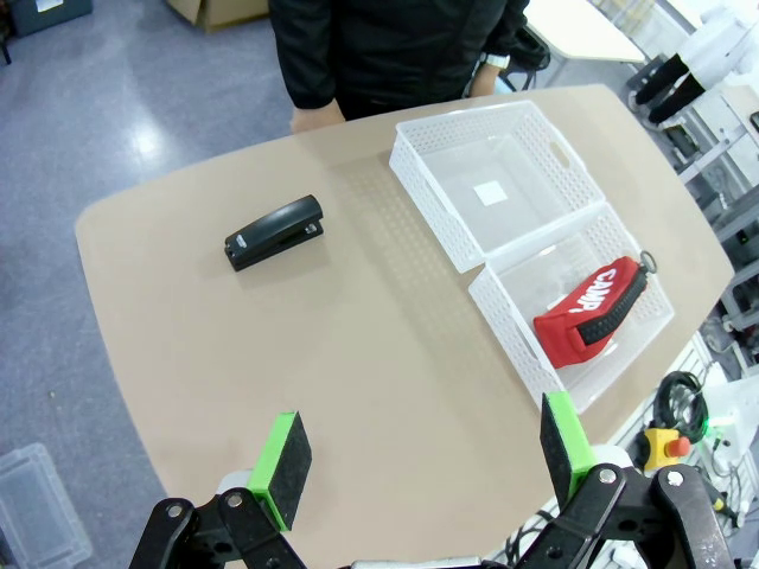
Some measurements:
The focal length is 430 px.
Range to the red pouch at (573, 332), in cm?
48.0 cm
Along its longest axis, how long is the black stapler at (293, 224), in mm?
117 mm
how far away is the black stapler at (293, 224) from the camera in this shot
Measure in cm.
46.8 cm
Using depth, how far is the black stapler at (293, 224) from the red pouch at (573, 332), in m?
0.350 m
